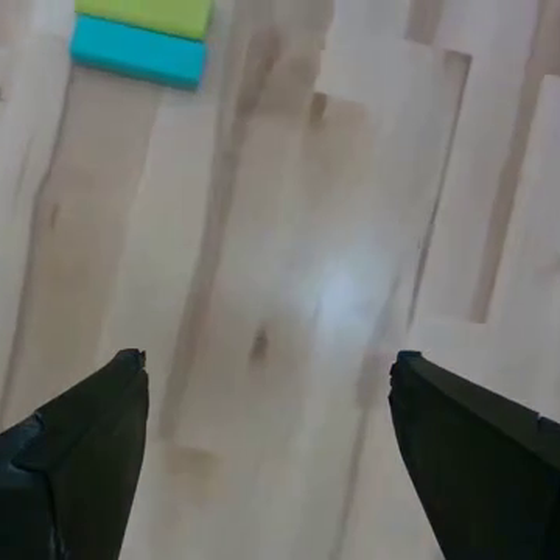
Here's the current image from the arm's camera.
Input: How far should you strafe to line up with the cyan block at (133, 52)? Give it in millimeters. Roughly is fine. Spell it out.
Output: left: sixty-four millimetres
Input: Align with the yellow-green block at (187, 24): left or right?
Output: left
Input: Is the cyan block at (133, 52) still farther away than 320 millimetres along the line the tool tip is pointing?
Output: no
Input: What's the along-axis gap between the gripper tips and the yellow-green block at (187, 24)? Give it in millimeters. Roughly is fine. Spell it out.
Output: two hundred twenty-three millimetres
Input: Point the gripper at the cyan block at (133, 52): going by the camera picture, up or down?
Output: up
